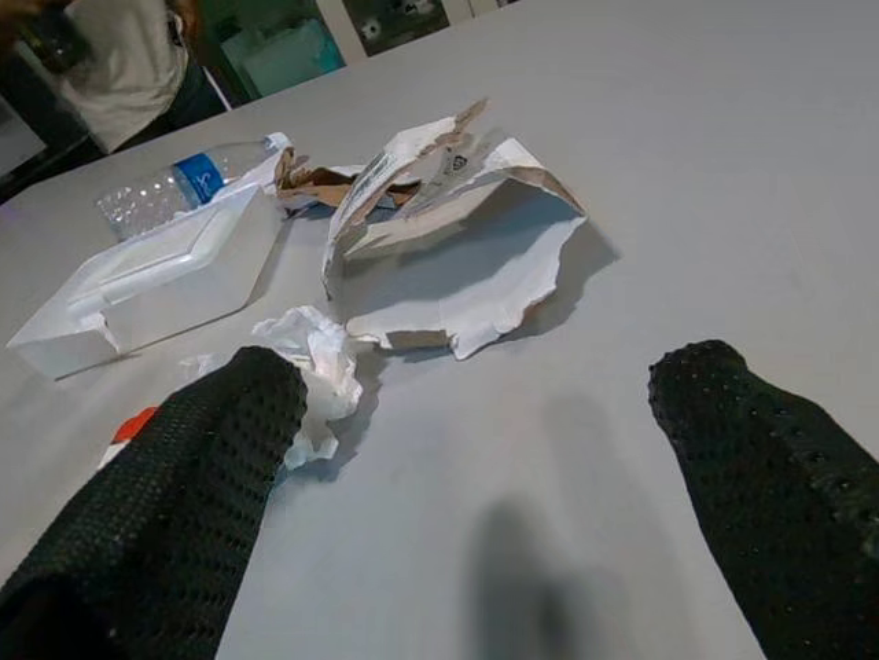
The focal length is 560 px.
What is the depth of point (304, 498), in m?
0.200
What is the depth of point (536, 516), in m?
0.156
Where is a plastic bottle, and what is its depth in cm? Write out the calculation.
Position in the image: (144, 205)
Edge pixels: (108, 220), (277, 147)
Size in pixels = √((277 − 108)² + (220 − 147)²) = 184 px
Physical size ≈ 14.0 cm
Distance = focal length × physical size ÷ size in pixels = 560 × 14.0 ÷ 184 = 42.6 cm
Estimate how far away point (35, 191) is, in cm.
100.0
